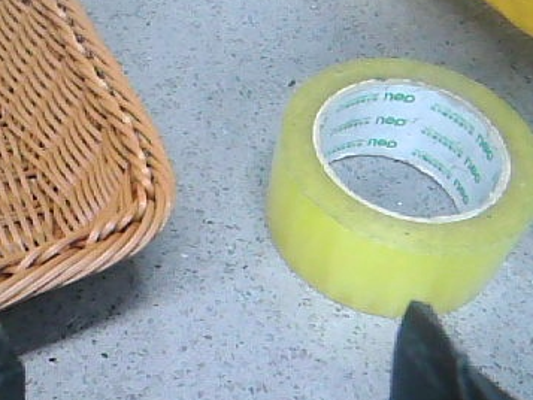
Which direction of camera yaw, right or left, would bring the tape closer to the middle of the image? right
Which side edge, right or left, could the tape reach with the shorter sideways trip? right
